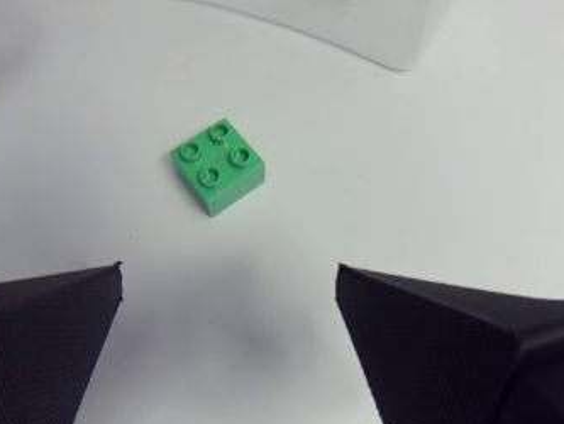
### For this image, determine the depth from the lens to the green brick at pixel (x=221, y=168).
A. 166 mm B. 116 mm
A

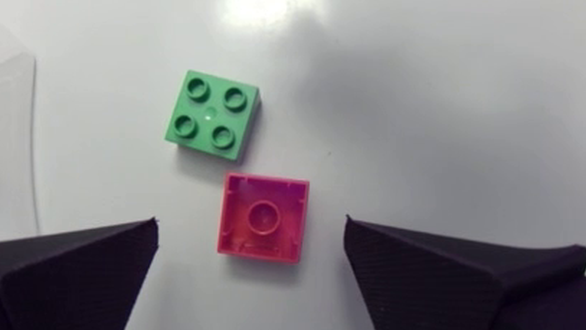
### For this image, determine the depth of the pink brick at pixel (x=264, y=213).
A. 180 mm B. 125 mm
B

